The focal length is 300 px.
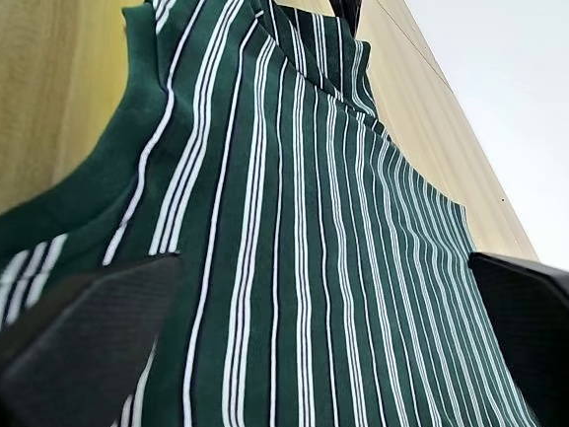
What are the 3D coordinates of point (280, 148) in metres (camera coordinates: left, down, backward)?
(0.002, -0.046, -0.216)

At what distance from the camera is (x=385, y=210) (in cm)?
29.1

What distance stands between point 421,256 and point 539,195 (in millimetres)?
486

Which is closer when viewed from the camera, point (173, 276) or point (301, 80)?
point (173, 276)

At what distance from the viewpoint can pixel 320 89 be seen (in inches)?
11.51

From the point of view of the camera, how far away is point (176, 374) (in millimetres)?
117

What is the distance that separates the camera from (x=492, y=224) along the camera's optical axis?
1.689 ft

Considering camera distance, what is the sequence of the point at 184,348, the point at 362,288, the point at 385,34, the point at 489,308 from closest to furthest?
1. the point at 489,308
2. the point at 184,348
3. the point at 362,288
4. the point at 385,34

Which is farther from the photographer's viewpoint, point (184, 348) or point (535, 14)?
point (535, 14)

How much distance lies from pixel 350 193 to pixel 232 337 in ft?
0.540

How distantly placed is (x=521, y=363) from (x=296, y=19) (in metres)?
0.290

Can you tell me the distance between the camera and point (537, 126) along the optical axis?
60.3 centimetres

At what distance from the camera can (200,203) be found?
155 millimetres

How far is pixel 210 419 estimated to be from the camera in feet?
0.382

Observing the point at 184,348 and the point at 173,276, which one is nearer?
the point at 173,276

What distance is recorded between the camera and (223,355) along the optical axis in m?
0.131

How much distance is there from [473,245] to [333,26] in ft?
1.107

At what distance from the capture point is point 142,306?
2.83 inches

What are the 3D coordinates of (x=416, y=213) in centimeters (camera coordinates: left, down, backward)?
(-15.2, 0.0, -34.0)

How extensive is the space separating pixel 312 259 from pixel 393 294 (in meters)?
0.099

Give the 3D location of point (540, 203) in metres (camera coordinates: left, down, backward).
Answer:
(-0.527, -0.021, -0.596)

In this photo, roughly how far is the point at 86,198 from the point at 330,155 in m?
0.187

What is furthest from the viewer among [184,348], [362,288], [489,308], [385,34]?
[385,34]
